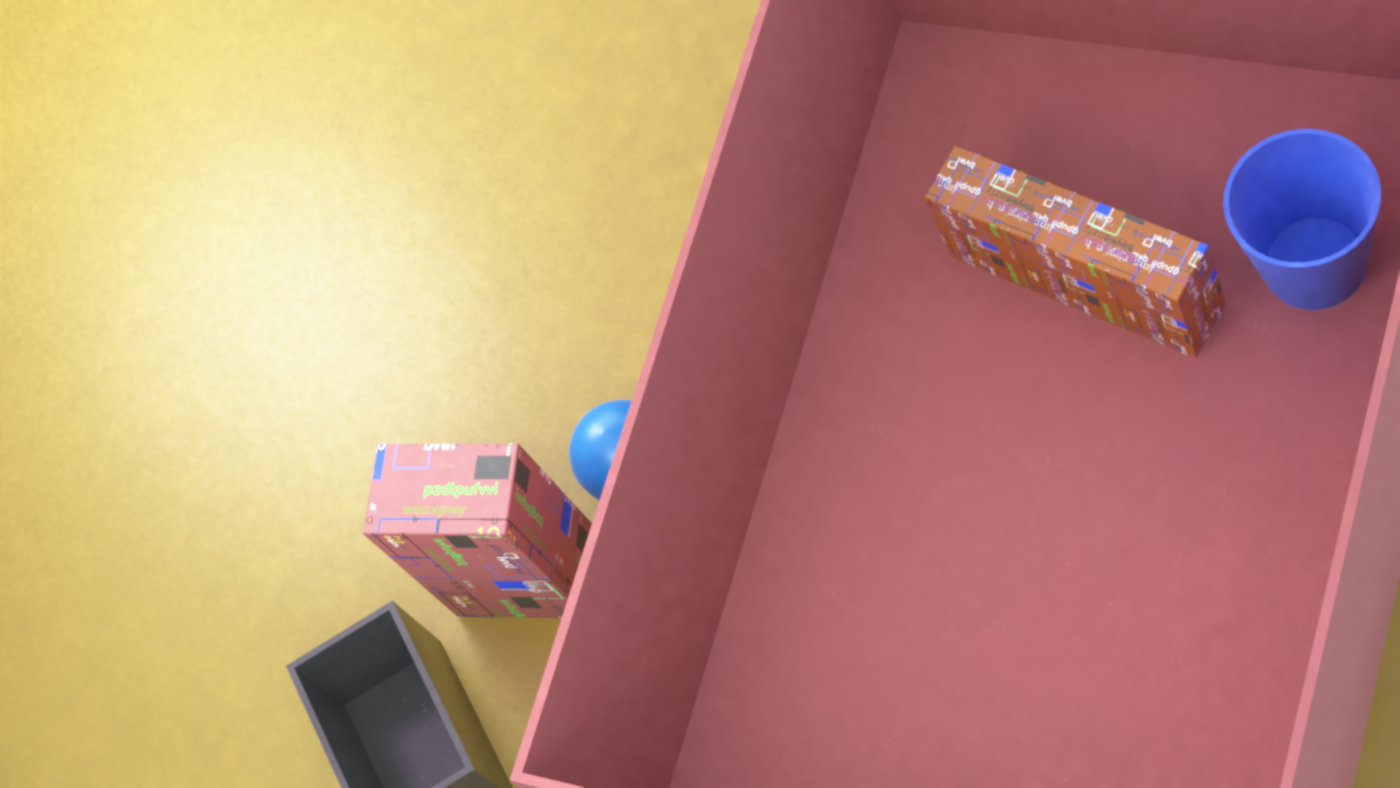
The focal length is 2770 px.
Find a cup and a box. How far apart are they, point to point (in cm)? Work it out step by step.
Cup: at (1305, 215), depth ≈ 169.8 cm
Box: at (477, 527), depth ≈ 161.3 cm
Gap in the image plane ≈ 53.5 cm
Depth gap = 169.8 − 161.3 = 8.5 cm
Straight-line distance = √(gap in the image plane² + depth gap²) = √(53.5² + 8.5²) = 54.2 cm
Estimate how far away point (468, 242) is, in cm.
187.9
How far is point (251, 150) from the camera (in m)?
1.962
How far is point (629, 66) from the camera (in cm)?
189.8
